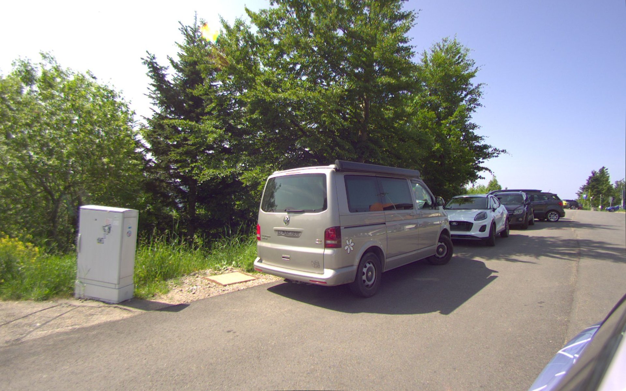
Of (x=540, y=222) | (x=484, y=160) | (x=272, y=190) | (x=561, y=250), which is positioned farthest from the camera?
(x=484, y=160)

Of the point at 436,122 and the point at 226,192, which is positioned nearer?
the point at 226,192

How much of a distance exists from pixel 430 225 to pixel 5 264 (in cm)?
748

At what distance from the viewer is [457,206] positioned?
1167cm

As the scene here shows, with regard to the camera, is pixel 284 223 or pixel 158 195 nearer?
pixel 284 223

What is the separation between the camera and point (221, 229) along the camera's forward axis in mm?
13642

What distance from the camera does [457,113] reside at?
49.8 feet

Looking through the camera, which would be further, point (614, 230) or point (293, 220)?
point (614, 230)

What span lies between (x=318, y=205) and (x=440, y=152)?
1217cm

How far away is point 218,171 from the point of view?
8725mm

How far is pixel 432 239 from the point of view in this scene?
258 inches

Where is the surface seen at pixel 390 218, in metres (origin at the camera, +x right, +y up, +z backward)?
(1.34, -0.42, -5.32)

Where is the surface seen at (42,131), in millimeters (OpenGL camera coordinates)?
(-6374, 1389, -7748)

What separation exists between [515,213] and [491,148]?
5747mm

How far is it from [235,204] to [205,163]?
7.70 ft

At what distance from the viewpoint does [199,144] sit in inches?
456

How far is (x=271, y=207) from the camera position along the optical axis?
519 cm

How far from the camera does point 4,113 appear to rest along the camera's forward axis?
27.4 ft

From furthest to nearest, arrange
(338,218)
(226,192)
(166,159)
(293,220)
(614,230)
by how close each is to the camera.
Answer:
(614,230)
(226,192)
(166,159)
(293,220)
(338,218)

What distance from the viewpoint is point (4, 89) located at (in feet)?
25.1

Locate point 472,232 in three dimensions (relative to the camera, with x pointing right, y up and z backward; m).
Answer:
(4.73, -1.13, -9.34)

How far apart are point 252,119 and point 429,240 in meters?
6.48

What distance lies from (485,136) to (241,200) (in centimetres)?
1548
